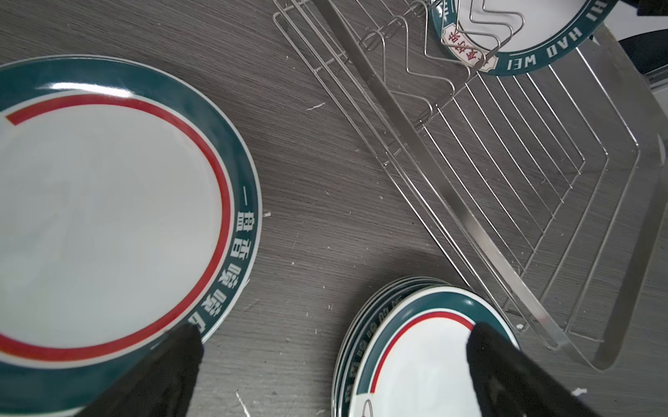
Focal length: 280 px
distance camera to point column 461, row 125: 357mm
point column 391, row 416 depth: 238mm
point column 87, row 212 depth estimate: 187mm
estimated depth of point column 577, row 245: 408mm
